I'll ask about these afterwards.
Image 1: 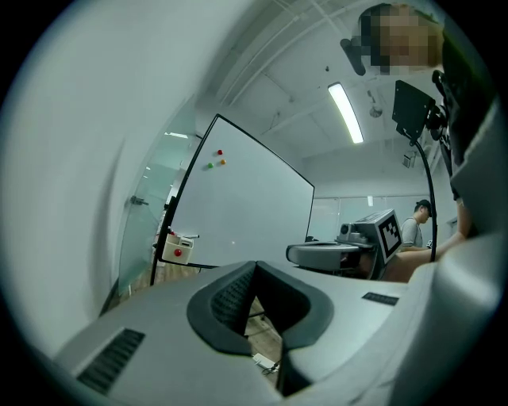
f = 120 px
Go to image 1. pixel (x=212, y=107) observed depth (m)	2.06
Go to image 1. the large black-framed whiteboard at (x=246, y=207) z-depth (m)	0.74
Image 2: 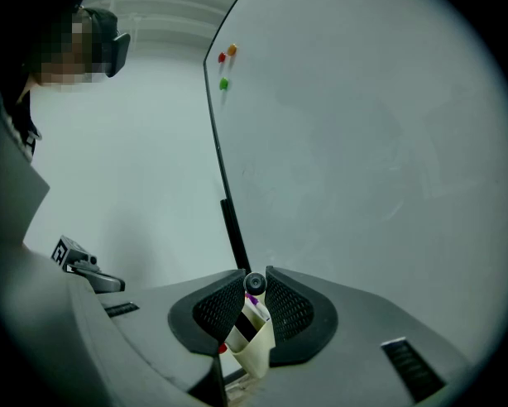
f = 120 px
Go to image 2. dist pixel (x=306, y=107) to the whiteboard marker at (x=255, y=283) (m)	0.16
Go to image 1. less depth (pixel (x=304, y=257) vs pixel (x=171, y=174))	pixel (x=304, y=257)
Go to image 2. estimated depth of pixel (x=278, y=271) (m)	0.09
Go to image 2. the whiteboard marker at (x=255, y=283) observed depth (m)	0.10
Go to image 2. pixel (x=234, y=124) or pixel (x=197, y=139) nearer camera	pixel (x=234, y=124)
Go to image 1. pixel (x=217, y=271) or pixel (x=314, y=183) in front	pixel (x=217, y=271)
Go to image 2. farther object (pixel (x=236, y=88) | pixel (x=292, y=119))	pixel (x=236, y=88)
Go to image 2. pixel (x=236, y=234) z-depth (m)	0.25
